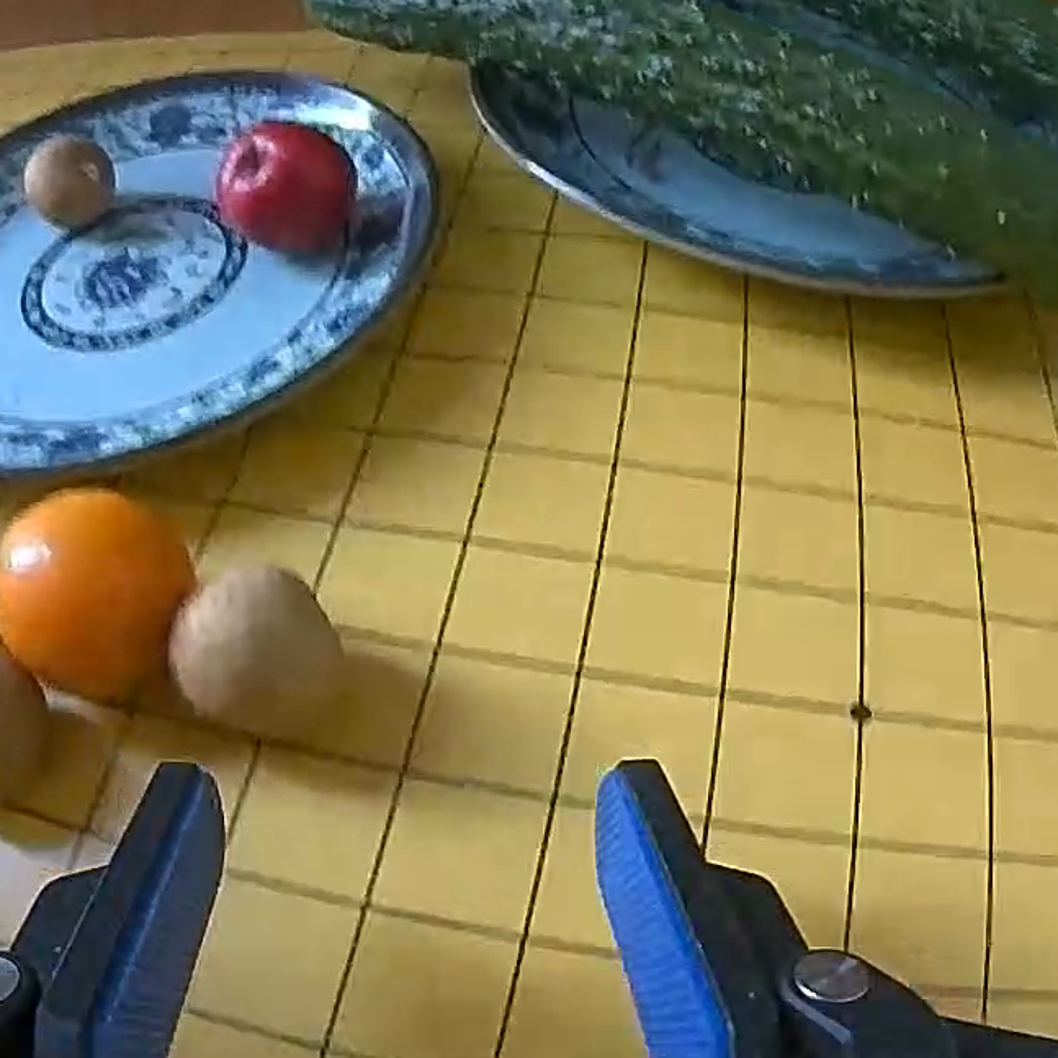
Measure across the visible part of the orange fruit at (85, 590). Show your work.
Physical span ≈ 3.2 cm
Opposite edges: (50, 685), (122, 493)
Span in pixels = √((122 − 50)² + (685 − 493)²) = 205 px
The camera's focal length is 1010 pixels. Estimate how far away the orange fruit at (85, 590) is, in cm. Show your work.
Distance from the camera = focal length × physical span / span in pixels = 1010 × 3.2 / 205 = 15.8 cm
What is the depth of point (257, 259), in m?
0.226
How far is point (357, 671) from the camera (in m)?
0.166
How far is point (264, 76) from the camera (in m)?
0.259
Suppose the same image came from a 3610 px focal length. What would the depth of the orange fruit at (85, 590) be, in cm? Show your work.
Distance from the camera = focal length × physical span / span in pixels = 3610 × 3.2 / 205 = 56.4 cm
